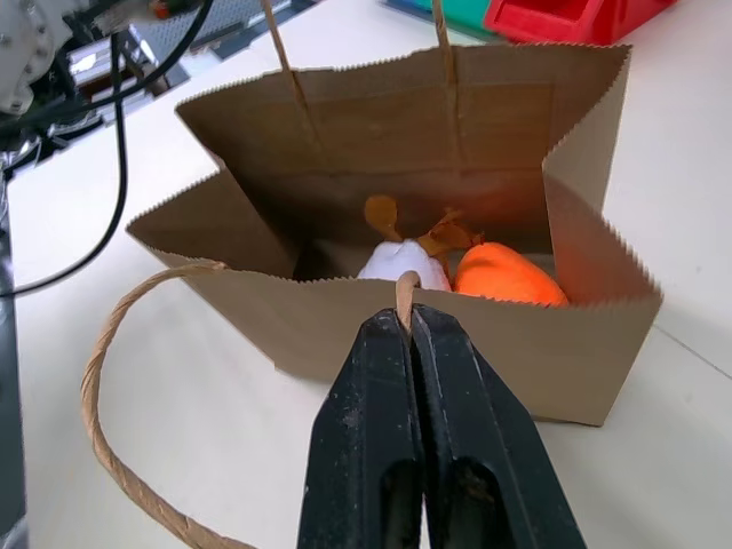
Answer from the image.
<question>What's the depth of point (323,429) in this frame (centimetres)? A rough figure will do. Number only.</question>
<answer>6</answer>
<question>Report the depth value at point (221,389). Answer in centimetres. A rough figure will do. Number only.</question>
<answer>31</answer>
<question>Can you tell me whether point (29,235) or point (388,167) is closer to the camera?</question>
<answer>point (388,167)</answer>
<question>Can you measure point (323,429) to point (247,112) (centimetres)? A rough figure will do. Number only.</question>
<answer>23</answer>
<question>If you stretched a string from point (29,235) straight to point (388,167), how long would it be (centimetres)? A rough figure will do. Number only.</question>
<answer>45</answer>
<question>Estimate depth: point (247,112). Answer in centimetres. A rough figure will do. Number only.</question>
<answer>26</answer>
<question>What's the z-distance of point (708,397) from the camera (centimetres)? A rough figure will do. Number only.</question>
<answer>23</answer>
